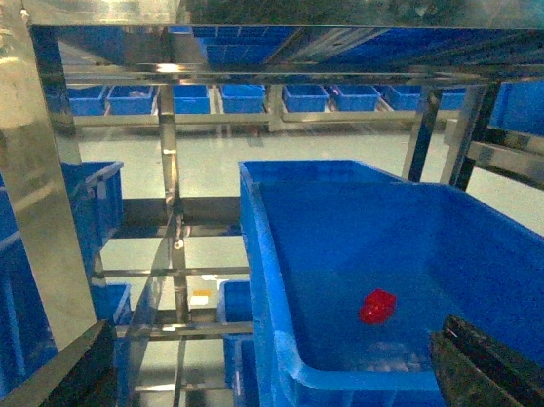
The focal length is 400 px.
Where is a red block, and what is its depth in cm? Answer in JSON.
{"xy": [377, 305], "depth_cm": 55.8}
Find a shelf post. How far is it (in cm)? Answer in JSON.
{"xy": [15, 168], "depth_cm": 23.5}
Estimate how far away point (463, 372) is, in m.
0.090
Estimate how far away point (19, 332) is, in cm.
43.1
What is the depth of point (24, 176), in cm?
23.8
